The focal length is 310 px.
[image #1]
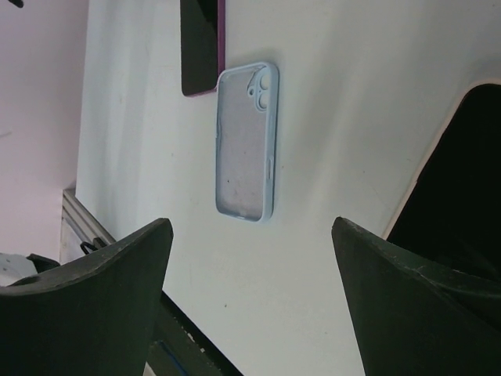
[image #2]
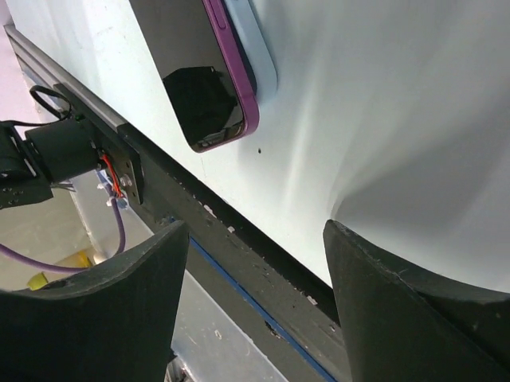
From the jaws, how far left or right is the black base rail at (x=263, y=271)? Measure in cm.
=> right: 0.8 cm
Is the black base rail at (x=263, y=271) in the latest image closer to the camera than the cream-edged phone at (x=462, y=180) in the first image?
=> no
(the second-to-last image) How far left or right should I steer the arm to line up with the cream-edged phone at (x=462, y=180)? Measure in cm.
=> right: 12.7 cm
